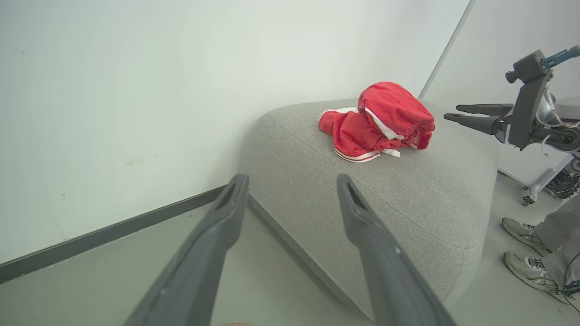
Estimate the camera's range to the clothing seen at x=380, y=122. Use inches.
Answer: That's 14.6 inches.
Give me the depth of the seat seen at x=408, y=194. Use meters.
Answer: The depth is 0.390 meters.
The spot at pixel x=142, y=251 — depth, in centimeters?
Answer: It's 50.9 centimeters away.
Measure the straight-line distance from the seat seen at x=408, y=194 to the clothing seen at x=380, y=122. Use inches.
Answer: Around 5.5 inches.
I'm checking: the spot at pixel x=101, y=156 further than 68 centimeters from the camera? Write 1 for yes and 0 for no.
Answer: 0
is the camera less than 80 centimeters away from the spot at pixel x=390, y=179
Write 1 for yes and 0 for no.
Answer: 1
